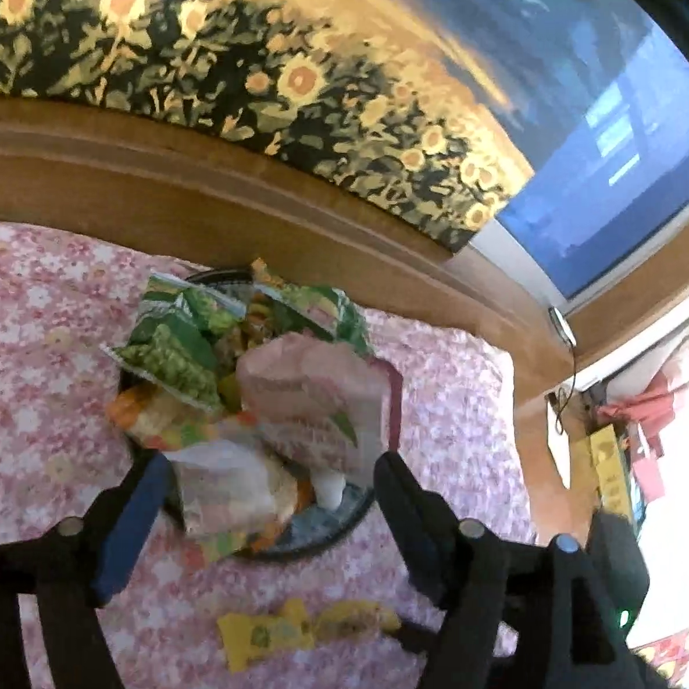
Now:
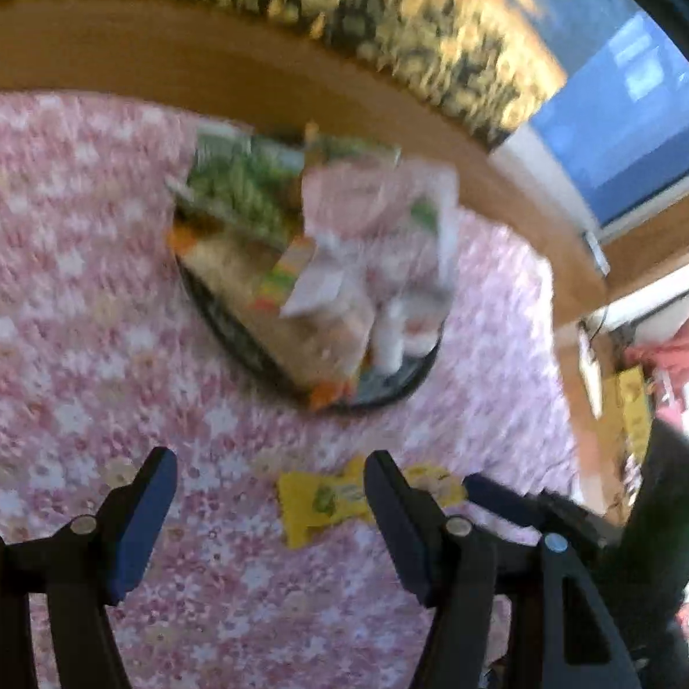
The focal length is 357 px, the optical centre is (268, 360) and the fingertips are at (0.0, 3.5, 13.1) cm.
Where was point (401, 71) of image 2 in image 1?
[360, 186]
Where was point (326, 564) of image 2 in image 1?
[267, 681]
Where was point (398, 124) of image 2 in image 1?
[354, 244]
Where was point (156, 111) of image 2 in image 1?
[106, 249]
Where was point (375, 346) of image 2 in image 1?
[314, 488]
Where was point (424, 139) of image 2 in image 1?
[381, 257]
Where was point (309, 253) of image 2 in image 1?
[243, 426]
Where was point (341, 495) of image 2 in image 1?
[275, 633]
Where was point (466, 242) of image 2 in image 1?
[419, 358]
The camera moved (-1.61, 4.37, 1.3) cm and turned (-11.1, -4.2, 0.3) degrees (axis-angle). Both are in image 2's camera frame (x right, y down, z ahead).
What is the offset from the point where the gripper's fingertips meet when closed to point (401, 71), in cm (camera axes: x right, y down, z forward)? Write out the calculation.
Match in image 1: (360, 186)
Lens distortion: too large to triangulate
Depth by eye: about 18.1 cm
Right of the camera: about 9.6 cm
Down from the camera: about -20.9 cm
From the fingertips = (right, down, depth) - fingertips = (9.6, -20.9, 18.1) - (0.0, 3.5, 13.1) = (9.6, -24.4, 5.0) cm
Would closing now pinch that exact spot? no
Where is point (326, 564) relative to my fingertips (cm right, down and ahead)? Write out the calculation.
Match in image 1: (267, 681)
Lens distortion: too large to triangulate
Depth by eye: about 14.5 cm
Right of the camera: about 2.7 cm
Down from the camera: about 9.5 cm
From the fingertips = (right, down, depth) - fingertips = (2.7, 9.5, 14.5) - (0.0, 3.5, 13.1) = (2.7, 6.0, 1.4) cm
Would closing now pinch that exact spot? no
